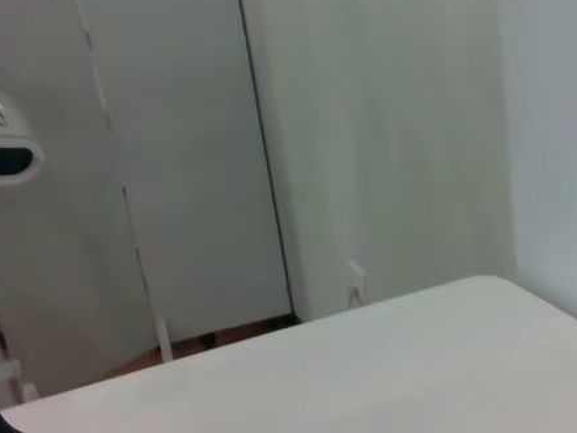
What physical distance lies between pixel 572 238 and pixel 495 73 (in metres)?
0.353

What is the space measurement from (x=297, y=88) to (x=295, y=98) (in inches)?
1.29

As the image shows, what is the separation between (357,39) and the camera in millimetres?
1345

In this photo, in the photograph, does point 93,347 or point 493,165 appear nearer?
point 493,165

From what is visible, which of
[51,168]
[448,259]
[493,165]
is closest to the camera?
[493,165]

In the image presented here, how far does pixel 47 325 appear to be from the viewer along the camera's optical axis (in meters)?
2.014

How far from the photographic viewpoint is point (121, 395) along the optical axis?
2.149 ft

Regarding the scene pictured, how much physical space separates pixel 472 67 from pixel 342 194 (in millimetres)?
612

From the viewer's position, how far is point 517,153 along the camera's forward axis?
2.384 feet

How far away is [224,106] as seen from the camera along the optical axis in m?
1.999

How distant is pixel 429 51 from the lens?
1.114 metres

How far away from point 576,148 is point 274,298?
5.204 ft

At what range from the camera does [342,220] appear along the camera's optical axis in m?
1.632

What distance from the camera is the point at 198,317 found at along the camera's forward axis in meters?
2.143

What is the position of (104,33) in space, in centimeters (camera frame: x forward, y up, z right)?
(188.6, 43.1, -43.2)

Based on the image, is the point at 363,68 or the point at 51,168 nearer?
the point at 363,68

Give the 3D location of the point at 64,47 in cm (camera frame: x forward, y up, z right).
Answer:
(187.1, 39.3, -51.7)

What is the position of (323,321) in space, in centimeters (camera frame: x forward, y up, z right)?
(73.1, -9.6, 3.3)

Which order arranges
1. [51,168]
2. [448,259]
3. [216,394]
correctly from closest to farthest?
[216,394] < [448,259] < [51,168]

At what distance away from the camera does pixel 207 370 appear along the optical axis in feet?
2.207

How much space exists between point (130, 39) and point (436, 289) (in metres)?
1.348

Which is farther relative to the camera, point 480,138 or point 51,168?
point 51,168

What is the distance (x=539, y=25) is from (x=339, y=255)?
1.084m
